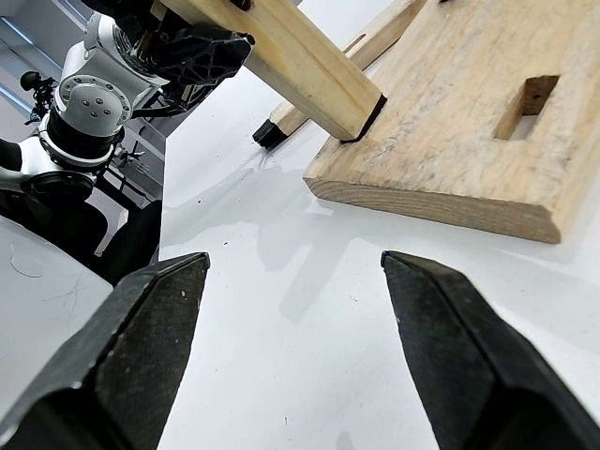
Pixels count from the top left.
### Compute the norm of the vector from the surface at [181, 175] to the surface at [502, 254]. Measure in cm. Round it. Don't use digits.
Forty-five centimetres.

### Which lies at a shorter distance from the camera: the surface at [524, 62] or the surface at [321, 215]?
The surface at [524, 62].

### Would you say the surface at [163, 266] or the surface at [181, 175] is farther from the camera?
The surface at [181, 175].

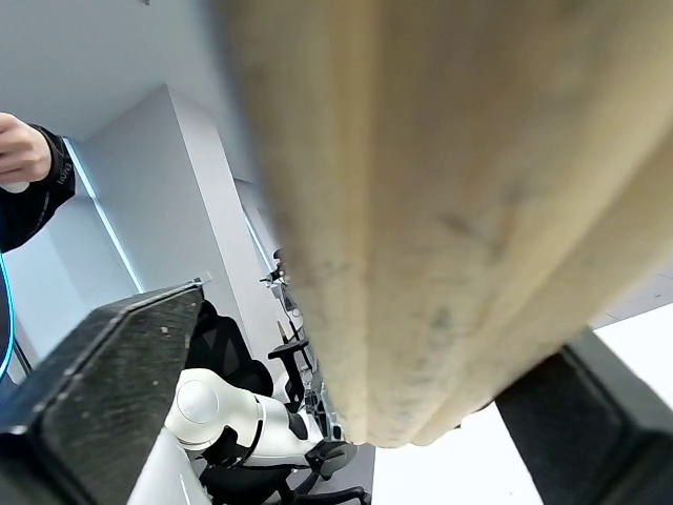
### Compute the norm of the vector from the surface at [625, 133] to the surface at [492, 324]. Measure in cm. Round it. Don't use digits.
Three centimetres.

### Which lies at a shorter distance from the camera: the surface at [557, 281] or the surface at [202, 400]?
The surface at [557, 281].

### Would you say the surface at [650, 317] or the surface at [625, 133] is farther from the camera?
The surface at [650, 317].

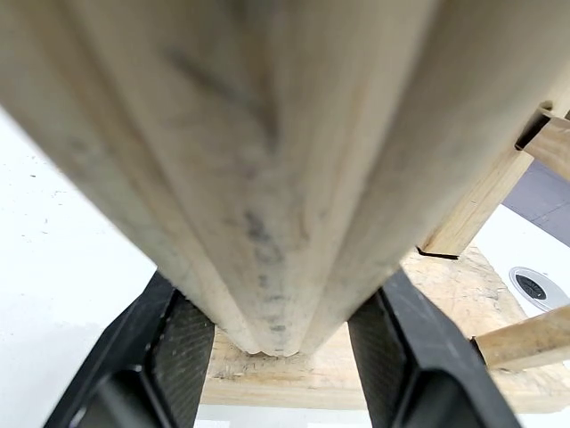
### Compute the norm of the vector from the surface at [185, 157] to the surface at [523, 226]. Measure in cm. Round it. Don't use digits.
Forty centimetres.

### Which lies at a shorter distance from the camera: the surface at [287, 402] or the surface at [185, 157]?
The surface at [185, 157].

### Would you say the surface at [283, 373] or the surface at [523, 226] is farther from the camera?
The surface at [523, 226].

